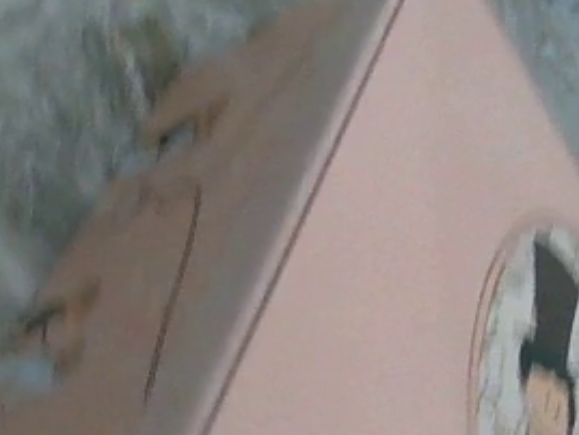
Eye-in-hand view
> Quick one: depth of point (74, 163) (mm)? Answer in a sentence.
The camera is separated from point (74, 163) by 226 millimeters.
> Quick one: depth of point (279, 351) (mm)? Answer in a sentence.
The camera is separated from point (279, 351) by 144 millimeters.
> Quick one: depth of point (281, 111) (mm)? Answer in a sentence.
The camera is separated from point (281, 111) by 189 millimeters.
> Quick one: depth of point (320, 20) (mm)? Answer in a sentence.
The camera is separated from point (320, 20) by 214 millimeters.
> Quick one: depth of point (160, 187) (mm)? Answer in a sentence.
The camera is separated from point (160, 187) by 205 millimeters.
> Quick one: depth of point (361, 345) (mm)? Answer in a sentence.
The camera is separated from point (361, 345) by 161 millimeters.
